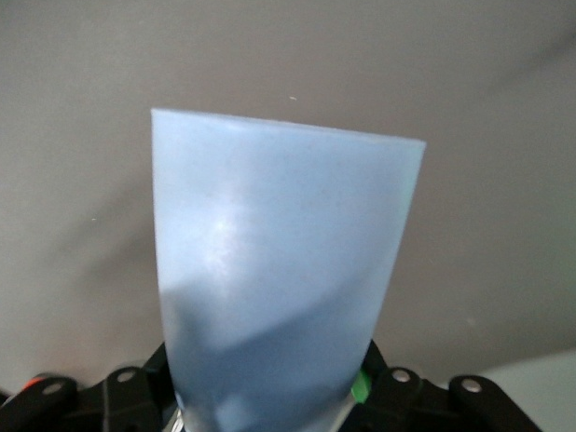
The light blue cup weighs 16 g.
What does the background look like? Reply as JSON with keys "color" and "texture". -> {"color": "grey", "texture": "plain and smooth"}
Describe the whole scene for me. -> A light blue cup sits between the black jaws of a gripper at the bottom of the view. Behind it is a plain grey surface with soft shadows, and a paler area shows at the lower right.
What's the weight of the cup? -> 16 g
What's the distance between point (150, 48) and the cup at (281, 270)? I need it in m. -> 0.473 m
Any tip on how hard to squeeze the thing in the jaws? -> Gently, so the walls don't deform.
